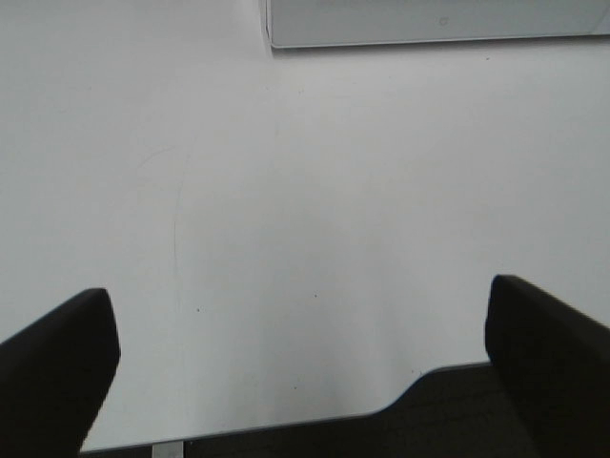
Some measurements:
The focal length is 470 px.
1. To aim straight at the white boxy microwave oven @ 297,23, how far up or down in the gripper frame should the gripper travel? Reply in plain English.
Looking through the wrist camera, the vertical separation between the gripper's forward line and the white boxy microwave oven @ 297,23 is 7.7 cm up.
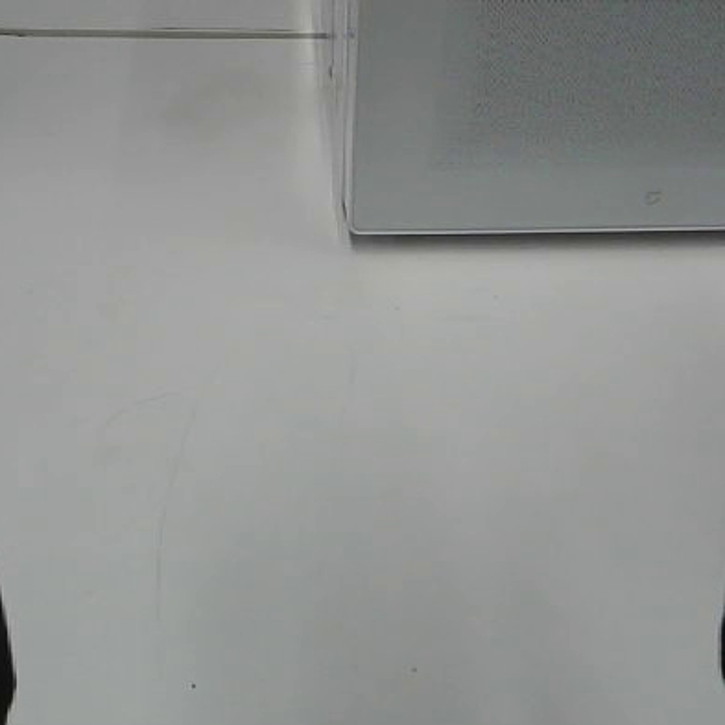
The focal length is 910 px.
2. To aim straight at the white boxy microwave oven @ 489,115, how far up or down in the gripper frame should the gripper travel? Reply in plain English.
Looking through the wrist camera, the vertical separation between the gripper's forward line and the white boxy microwave oven @ 489,115 is 4.4 cm up.
